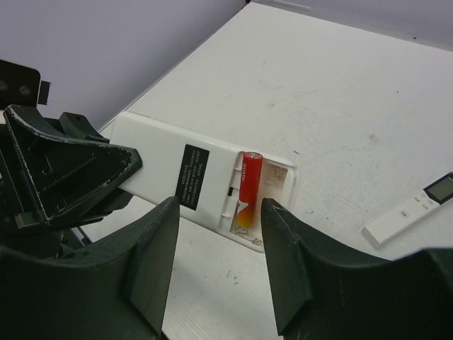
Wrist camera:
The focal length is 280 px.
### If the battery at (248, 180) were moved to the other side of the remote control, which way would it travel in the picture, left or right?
left

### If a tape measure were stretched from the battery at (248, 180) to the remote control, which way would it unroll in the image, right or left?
left

